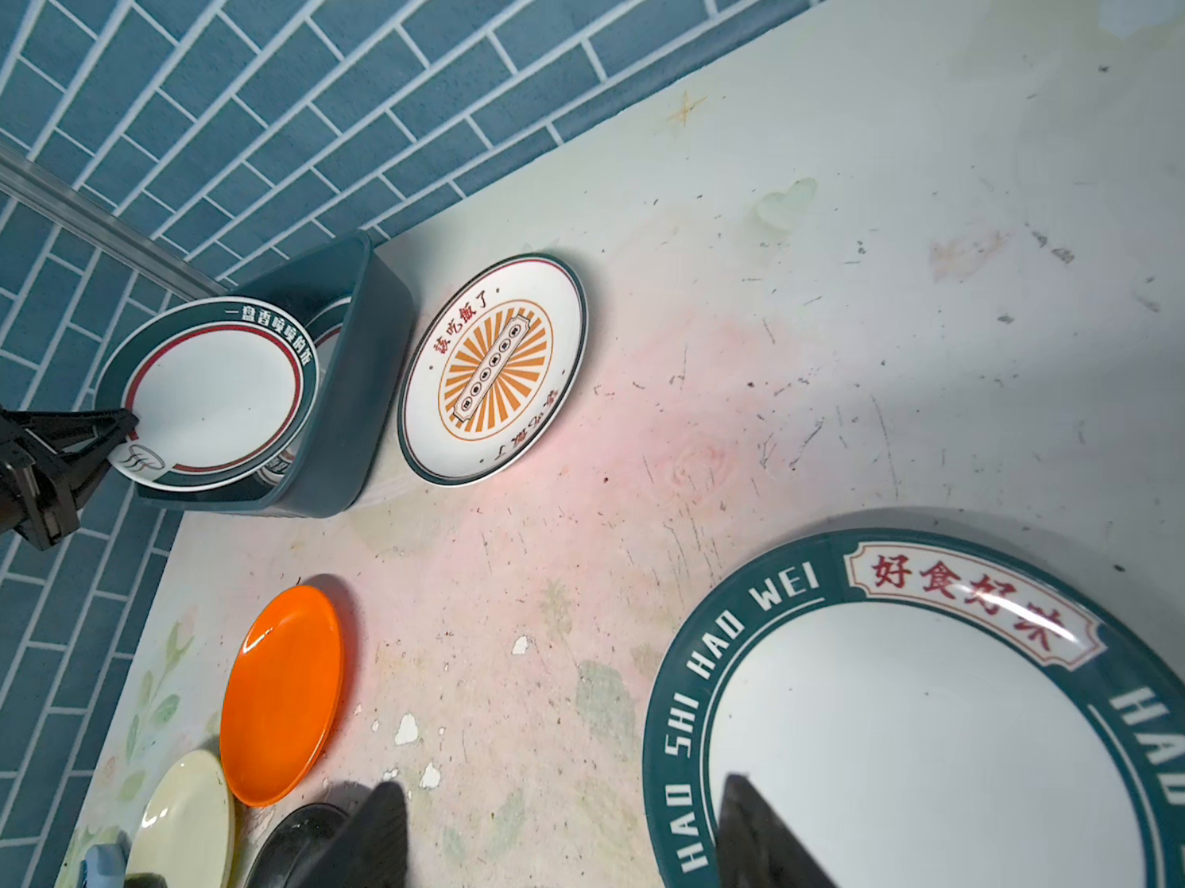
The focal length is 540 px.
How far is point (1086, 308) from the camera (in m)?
0.22
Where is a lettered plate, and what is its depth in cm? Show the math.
Location: (504, 342)
Endpoints: (420, 476), (564, 264)
Apparent size = √((564 − 420)² + (476 − 264)²) = 256 px
Actual size ≈ 18.0 cm
Depth = focal length × actual size ÷ apparent size = 540 × 18.0 ÷ 256 = 38.0 cm
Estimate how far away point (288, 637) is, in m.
0.44
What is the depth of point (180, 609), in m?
0.60
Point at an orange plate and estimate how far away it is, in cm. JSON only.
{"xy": [287, 669], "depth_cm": 43.5}
